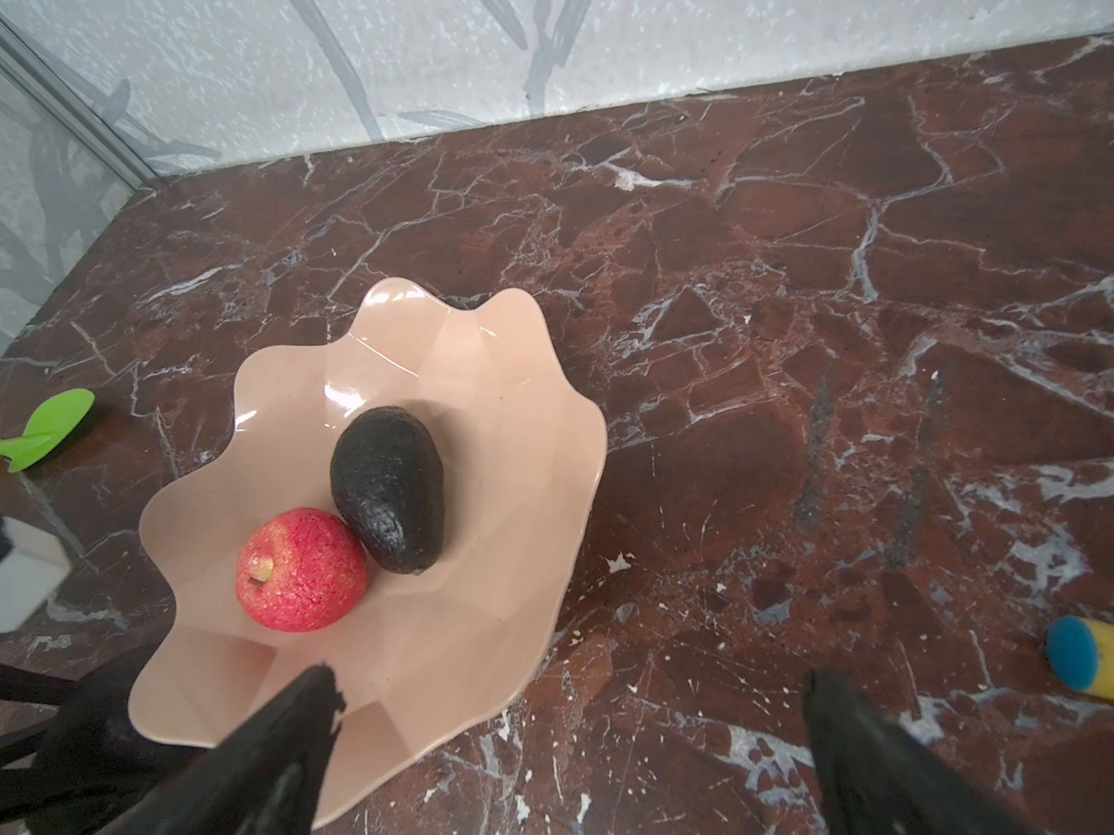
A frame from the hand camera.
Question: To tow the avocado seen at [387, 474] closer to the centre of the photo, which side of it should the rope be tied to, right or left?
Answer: Right

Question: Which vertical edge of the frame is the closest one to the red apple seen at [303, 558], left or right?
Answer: Left

